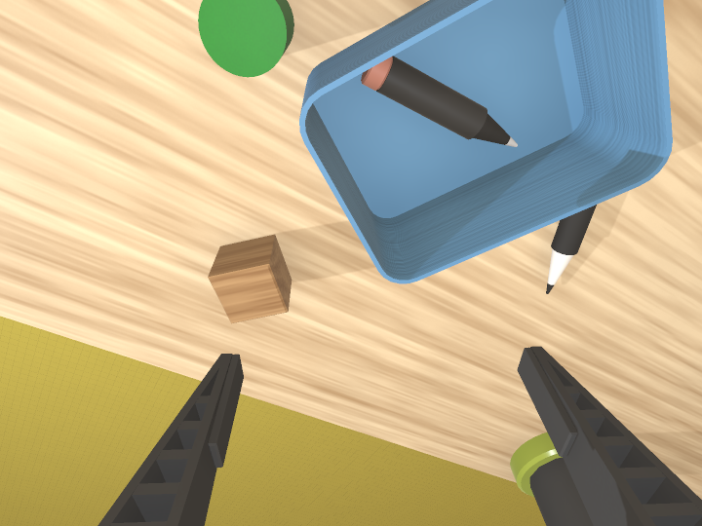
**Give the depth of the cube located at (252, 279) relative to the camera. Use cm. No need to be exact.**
Approximately 24 centimetres.

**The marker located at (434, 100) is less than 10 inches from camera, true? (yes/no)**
Yes.

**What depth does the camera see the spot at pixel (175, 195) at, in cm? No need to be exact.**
It's 24 centimetres away.

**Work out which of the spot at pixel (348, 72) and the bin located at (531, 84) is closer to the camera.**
the spot at pixel (348, 72)

